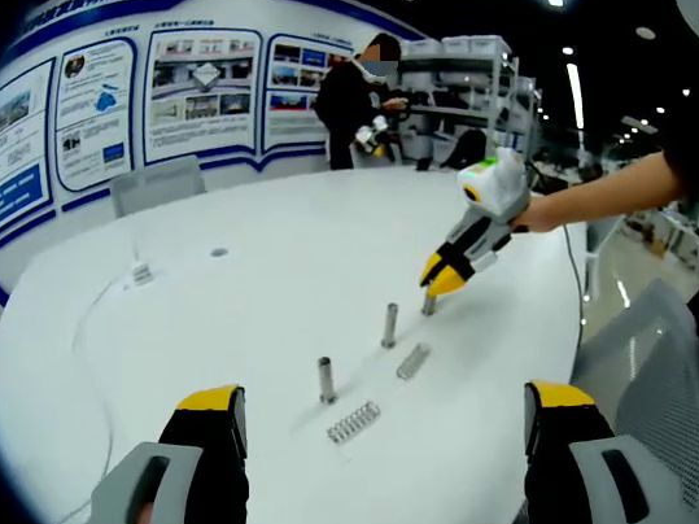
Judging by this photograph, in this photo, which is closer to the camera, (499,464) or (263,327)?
(499,464)

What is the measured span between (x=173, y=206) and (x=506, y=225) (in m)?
0.97

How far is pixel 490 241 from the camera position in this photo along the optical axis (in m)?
0.29

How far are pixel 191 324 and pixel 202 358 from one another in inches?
2.81

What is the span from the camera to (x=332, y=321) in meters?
0.36

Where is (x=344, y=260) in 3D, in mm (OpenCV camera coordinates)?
(-10, -4, 504)

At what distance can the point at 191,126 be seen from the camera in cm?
164.0

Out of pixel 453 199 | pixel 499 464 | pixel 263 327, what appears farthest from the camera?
pixel 453 199

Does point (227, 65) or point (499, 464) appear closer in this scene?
point (499, 464)

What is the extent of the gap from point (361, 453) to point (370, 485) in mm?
33

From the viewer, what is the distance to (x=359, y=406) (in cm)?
24.1

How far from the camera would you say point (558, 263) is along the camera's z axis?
51.5 centimetres

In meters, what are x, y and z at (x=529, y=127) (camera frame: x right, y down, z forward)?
(2.149, -1.658, 2.528)

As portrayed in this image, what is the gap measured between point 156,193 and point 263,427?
1.01 meters

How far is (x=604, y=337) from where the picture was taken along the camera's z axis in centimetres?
23.8

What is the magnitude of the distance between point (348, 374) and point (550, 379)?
244 mm

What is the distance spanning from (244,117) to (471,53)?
6.541 ft

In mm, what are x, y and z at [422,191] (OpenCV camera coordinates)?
(282, -279, 1029)

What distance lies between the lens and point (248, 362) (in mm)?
283

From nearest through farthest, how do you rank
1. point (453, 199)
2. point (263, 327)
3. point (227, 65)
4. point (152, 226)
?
point (263, 327)
point (152, 226)
point (453, 199)
point (227, 65)

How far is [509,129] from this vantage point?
2.22 metres

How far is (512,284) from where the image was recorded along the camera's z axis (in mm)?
436
